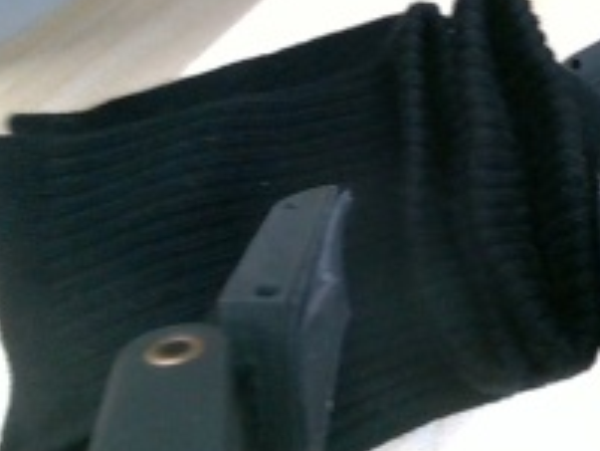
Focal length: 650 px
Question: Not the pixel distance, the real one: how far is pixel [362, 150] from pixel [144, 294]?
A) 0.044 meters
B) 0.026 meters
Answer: A

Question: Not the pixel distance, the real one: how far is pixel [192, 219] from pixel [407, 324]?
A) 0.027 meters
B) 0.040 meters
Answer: B

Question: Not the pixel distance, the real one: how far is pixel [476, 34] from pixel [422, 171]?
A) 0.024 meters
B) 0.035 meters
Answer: A

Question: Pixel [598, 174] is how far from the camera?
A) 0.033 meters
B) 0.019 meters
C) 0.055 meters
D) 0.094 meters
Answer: D

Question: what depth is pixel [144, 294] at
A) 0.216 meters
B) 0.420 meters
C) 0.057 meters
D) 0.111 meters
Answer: D

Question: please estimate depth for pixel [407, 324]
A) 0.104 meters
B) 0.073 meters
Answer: A

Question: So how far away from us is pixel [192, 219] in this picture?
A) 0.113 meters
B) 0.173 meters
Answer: A

